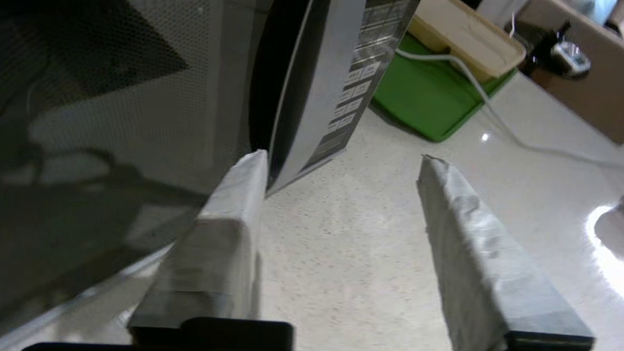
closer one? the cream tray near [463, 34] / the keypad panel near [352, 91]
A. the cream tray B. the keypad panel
B
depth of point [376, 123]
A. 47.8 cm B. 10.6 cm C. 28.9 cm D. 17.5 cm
A
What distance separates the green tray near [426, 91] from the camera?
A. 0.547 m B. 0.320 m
A
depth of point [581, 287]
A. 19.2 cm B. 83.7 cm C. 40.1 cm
C
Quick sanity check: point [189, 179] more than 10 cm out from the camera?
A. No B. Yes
B
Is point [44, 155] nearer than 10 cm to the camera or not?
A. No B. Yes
A
